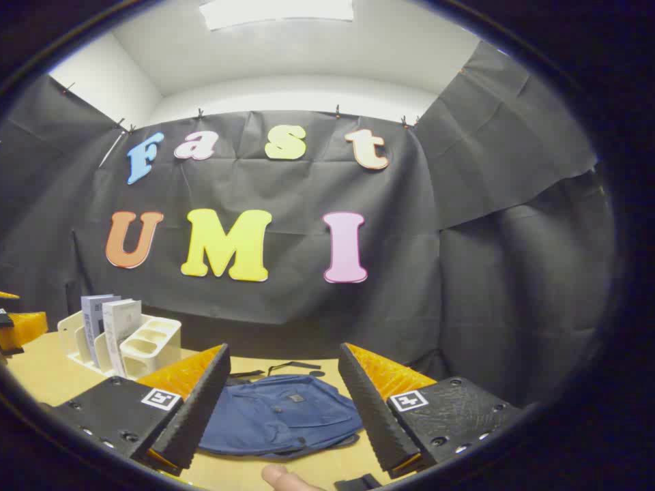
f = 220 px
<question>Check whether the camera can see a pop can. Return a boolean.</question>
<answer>False</answer>
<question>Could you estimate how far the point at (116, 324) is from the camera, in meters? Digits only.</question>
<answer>0.309</answer>
